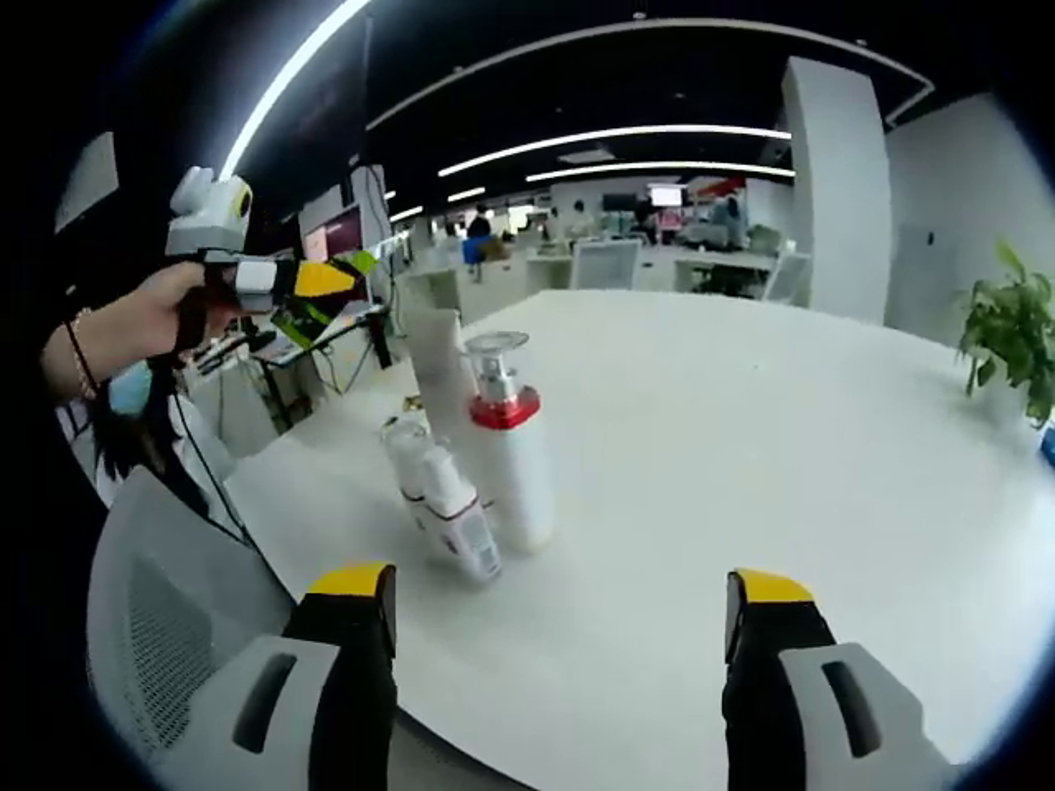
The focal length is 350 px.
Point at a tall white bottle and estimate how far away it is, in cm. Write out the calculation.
Position in the image: (511, 460)
Opposite edges: (472, 448), (544, 438)
Apparent size = sqrt((544 - 472)^2 + (448 - 438)^2) = 73 px
True size ≈ 4.7 cm
Depth = focal length * true size / apparent size = 350 * 4.7 / 73 = 22.5 cm
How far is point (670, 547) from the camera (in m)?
0.250
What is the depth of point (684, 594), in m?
0.210
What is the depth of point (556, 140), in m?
3.812
